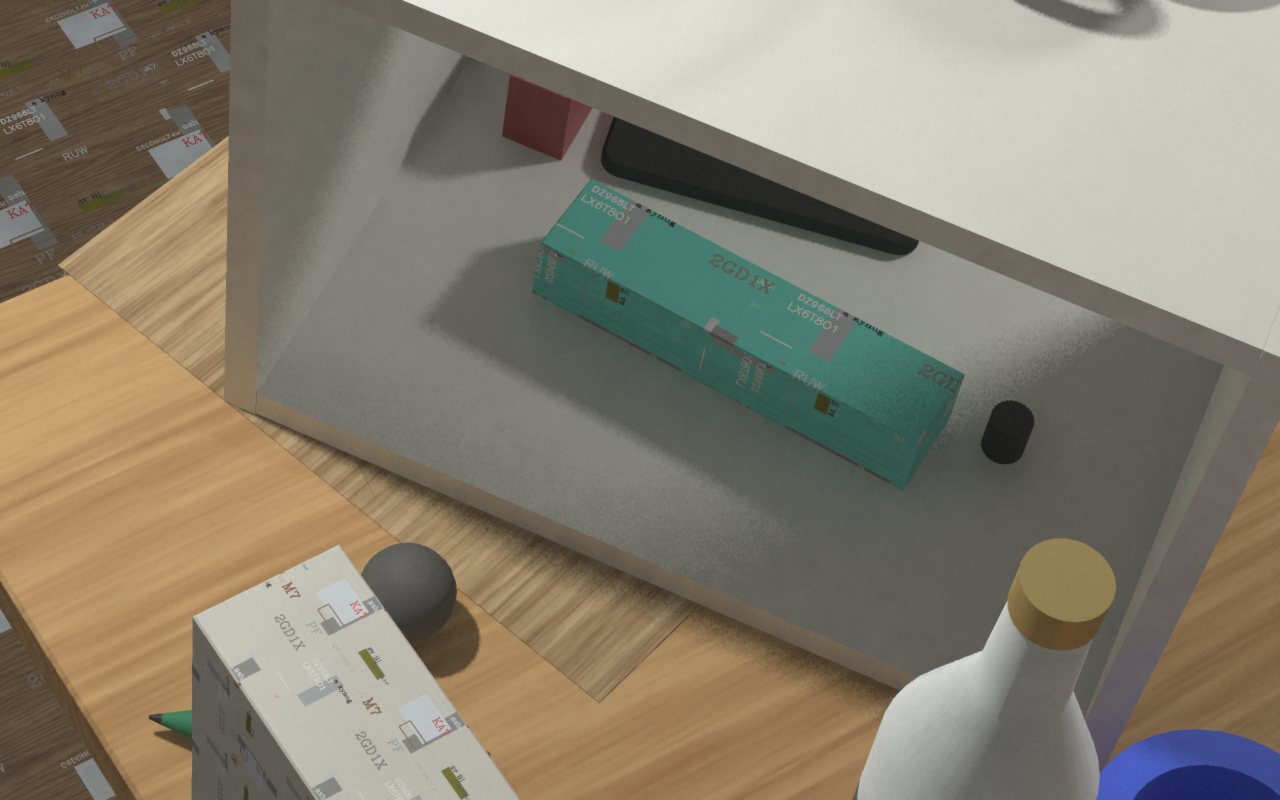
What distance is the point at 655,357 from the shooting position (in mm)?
1328

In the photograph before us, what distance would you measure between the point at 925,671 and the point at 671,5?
1.048 ft

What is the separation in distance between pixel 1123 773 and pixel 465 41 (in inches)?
15.27

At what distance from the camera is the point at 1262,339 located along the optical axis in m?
1.028

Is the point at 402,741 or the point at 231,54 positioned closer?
the point at 402,741

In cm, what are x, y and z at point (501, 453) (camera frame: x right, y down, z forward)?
(-5.8, 2.2, 129.2)

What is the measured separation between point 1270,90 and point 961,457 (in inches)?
10.85

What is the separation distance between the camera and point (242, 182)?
1.186 m

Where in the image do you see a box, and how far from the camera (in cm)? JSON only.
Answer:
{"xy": [746, 333], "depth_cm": 129.8}

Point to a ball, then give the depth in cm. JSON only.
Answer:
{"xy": [413, 588], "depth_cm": 122.3}

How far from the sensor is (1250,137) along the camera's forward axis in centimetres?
108.0

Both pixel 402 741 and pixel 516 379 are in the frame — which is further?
pixel 516 379

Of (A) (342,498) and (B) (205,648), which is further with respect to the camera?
(A) (342,498)

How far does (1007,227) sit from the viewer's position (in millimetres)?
1043

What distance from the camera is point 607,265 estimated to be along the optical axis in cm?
131.0

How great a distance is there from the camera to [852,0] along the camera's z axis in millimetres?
1095

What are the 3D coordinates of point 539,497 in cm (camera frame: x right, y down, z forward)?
(-4.2, 4.0, 128.1)

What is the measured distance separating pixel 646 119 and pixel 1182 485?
315 mm

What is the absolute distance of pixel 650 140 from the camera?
138.9 centimetres
